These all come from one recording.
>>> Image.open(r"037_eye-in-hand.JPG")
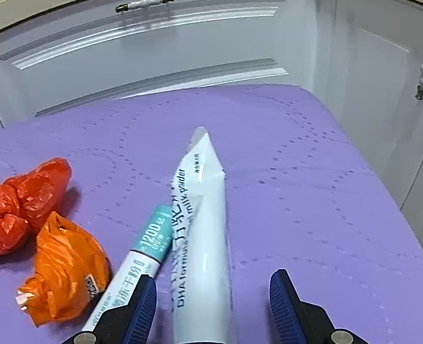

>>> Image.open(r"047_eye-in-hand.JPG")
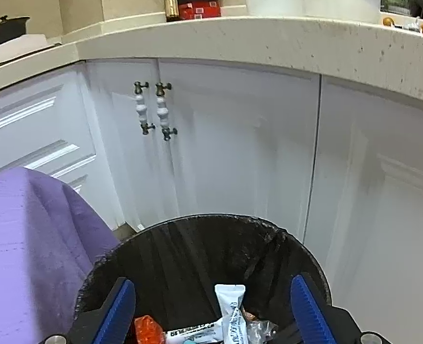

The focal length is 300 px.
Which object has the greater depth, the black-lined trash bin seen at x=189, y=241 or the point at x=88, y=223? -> point at x=88, y=223
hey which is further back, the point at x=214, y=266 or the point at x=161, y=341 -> point at x=214, y=266
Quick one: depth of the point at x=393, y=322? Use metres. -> 0.340
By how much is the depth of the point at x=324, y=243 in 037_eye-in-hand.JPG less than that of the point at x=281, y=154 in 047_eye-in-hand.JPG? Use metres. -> 0.259
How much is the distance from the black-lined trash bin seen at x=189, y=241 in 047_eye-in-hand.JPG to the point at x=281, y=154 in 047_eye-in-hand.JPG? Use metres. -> 0.176
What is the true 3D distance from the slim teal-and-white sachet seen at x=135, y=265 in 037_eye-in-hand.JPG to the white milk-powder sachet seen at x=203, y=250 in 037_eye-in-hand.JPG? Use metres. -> 0.039
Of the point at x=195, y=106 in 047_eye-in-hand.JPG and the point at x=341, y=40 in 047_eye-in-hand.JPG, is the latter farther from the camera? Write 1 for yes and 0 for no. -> 0
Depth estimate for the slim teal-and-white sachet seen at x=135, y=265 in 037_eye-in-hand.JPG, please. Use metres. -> 0.141
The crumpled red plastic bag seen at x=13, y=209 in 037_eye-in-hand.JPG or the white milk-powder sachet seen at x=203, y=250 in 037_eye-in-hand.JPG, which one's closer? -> white milk-powder sachet
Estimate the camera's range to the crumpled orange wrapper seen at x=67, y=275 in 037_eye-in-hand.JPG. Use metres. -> 0.116
